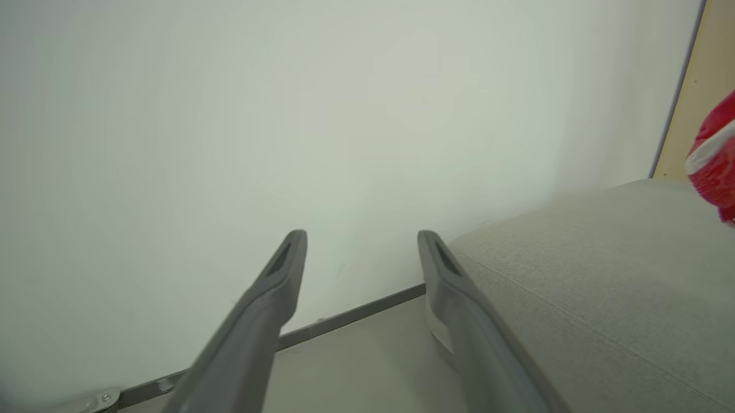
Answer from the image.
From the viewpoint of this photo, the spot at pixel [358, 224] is 0.79 meters away.
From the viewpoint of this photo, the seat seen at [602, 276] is 0.44 meters away.
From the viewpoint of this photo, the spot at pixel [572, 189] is 1.23 meters away.
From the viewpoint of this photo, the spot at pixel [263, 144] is 0.62 meters away.
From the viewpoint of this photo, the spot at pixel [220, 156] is 0.59 meters away.
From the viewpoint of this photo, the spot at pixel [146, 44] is 0.48 meters away.
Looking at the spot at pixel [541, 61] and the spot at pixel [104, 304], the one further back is the spot at pixel [541, 61].
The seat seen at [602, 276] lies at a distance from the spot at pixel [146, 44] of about 0.87 meters.
